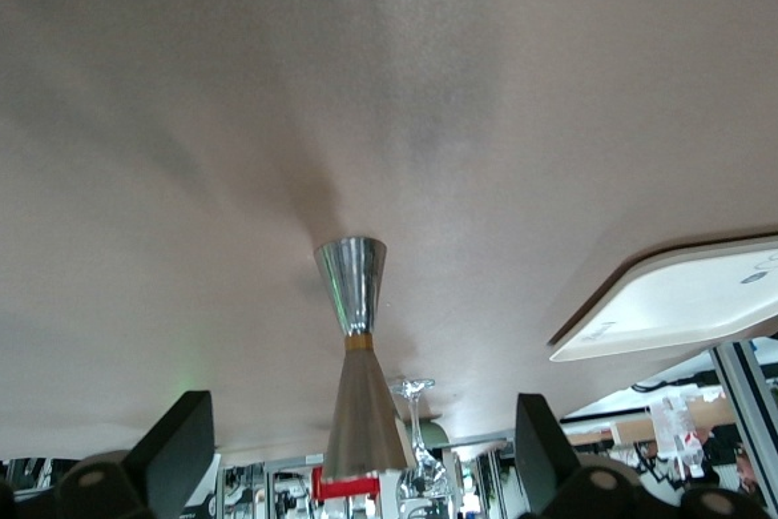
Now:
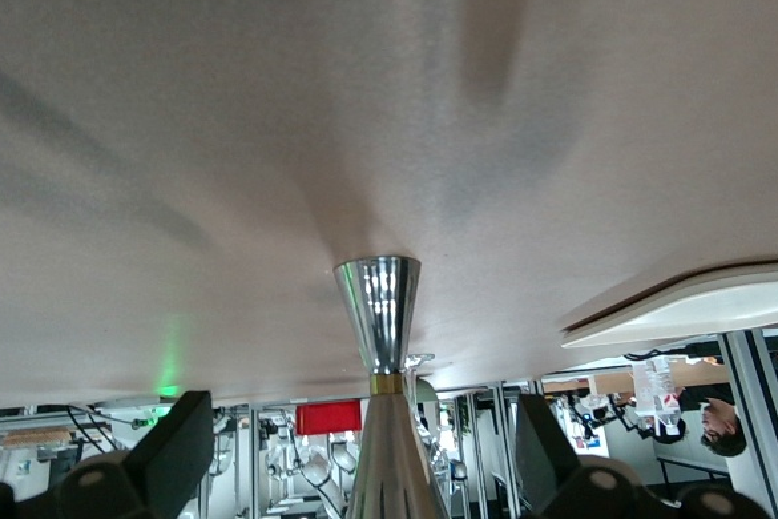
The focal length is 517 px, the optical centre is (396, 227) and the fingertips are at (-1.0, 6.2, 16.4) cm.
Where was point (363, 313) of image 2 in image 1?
[339, 289]
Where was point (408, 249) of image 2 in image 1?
[373, 229]
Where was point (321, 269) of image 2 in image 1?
[303, 254]
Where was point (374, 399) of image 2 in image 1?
[348, 358]
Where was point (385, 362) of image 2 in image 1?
[356, 325]
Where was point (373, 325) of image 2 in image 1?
[346, 294]
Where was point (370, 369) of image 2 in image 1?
[346, 334]
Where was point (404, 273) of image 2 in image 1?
[371, 248]
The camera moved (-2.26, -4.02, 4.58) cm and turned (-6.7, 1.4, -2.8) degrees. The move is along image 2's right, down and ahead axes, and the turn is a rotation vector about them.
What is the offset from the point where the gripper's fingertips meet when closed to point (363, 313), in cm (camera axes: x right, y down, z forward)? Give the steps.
In image 1: (339, 289)
Lens distortion: small
With the camera's turn undone = (339, 289) rotated by (6.7, -1.4, 2.8) degrees = (325, 225)
Disparity in y = 225 − 313 = -88 px
Pixels from centre = 225 − 227 = -2 px
Depth = (focal length × move down − pixels from centre × move ahead) / disparity = (517 × (-4.02) − (-2) × 4.58) / (-88) = (-2078.34 − (-9.16)) / (-88) = -2069.18 / (-88) = 23.5 cm
Right of the camera = (x − centre x) × depth / focal length = (363 − 396) × 23.5 / 517 = -1.5 cm
Down from the camera = (y − centre y) × depth / focal length = (313 − 227) × 23.5 / 517 = 3.9 cm
Offset = (right, down, depth) − fingertips = (-1.5, 3.9, 23.5) − (-1.0, 6.2, 16.4) = (-0.5, -2.3, 7.1) cm
Between the fingers? no
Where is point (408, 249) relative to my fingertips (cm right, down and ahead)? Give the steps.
In image 1: (373, 229)
Lens distortion: small
With the camera's turn undone = (373, 229) rotated by (6.7, -1.4, 2.8) degrees = (362, 167)
Disparity in y = 167 − 249 = -82 px
Pixels from centre = 167 − 227 = -60 px
Depth = (focal length × move down − pixels from centre × move ahead) / disparity = (517 × (-4.02) − (-60) × 4.58) / (-82) = (-2078.34 − (-274.8)) / (-82) = -1803.54 / (-82) = 22.0 cm
Right of the camera = (x − centre x) × depth / focal length = (408 − 396) × 22.0 / 517 = 0.5 cm
Down from the camera = (y − centre y) × depth / focal length = (249 − 227) × 22.0 / 517 = 0.9 cm
Offset = (right, down, depth) − fingertips = (0.5, 0.9, 22.0) − (-1.0, 6.2, 16.4) = (1.5, -5.3, 5.6) cm
Between the fingers? no
